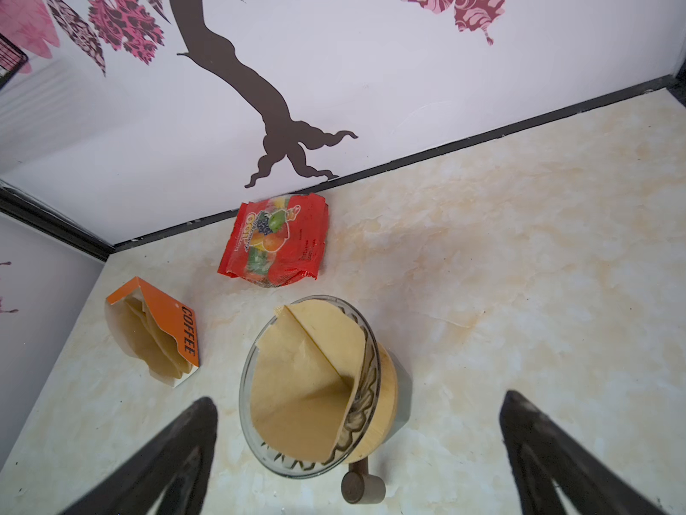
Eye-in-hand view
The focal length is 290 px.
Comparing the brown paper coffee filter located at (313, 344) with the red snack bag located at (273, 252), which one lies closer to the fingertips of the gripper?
brown paper coffee filter
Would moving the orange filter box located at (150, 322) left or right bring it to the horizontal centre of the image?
right
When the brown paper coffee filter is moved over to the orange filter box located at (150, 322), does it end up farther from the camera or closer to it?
farther
